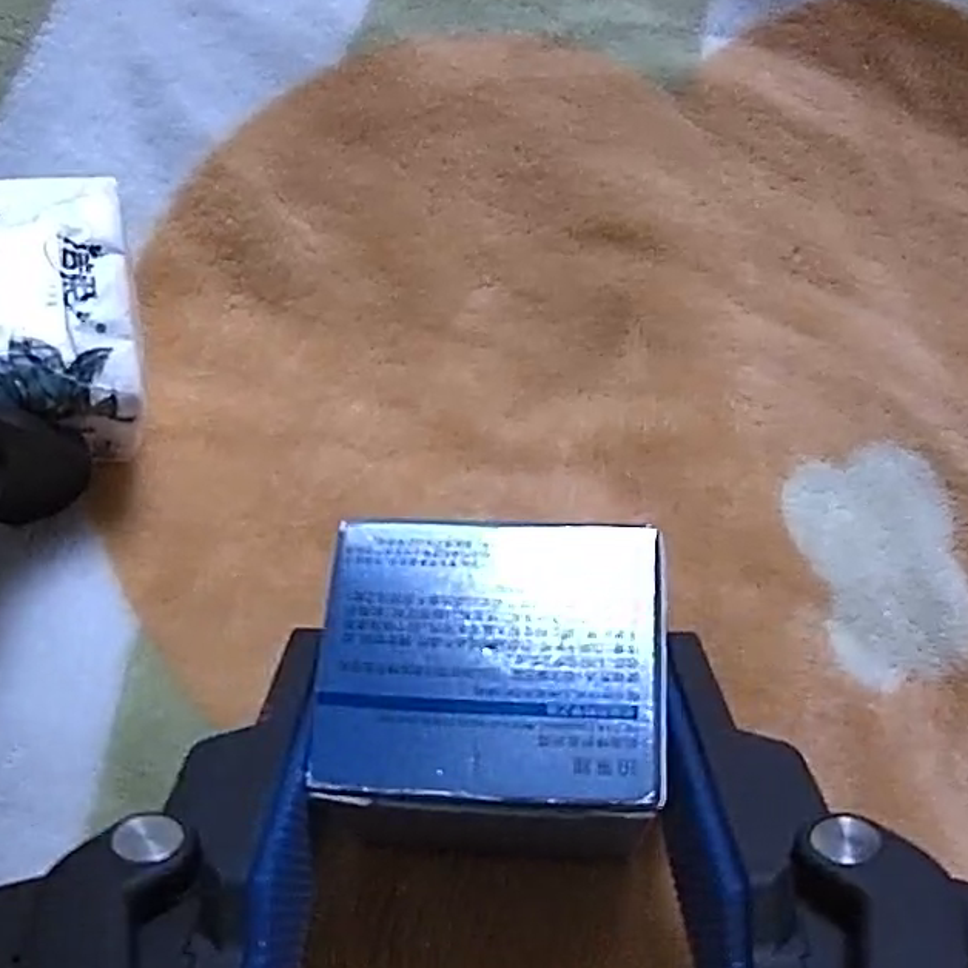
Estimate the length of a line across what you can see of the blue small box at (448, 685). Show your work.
Actual size ≈ 3.7 cm
Endpoints: (315, 683), (663, 690)
Apparent size = √((663 − 315)² + (690 − 683)²) = 348 px
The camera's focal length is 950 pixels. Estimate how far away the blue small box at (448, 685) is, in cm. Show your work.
Distance = focal length × actual size ÷ apparent size = 950 × 3.7 ÷ 348 = 10.1 cm
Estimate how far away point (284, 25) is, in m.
0.18
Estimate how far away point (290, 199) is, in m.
0.17
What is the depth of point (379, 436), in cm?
15.1
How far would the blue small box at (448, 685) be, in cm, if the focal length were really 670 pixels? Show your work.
Distance = focal length × actual size ÷ apparent size = 670 × 3.7 ÷ 348 = 7.1 cm
